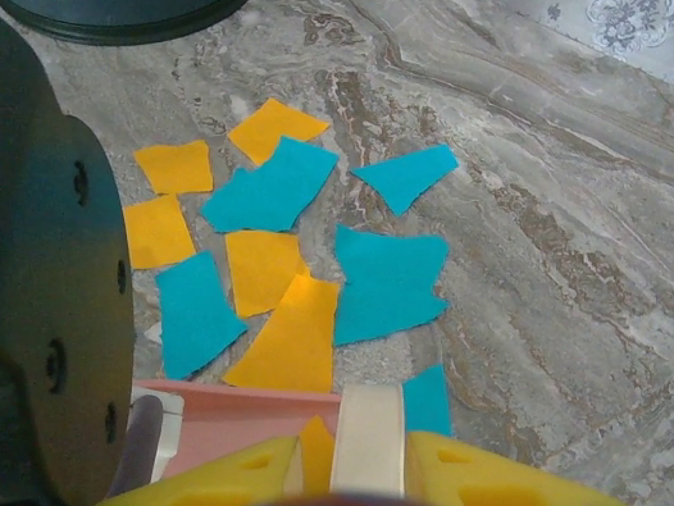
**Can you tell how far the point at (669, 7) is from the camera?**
It's roughly 0.380m from the lens.

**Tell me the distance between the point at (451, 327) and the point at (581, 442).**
That's roughly 0.089m.

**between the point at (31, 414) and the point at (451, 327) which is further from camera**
The point at (451, 327) is the more distant one.

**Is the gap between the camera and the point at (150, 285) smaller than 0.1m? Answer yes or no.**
No.

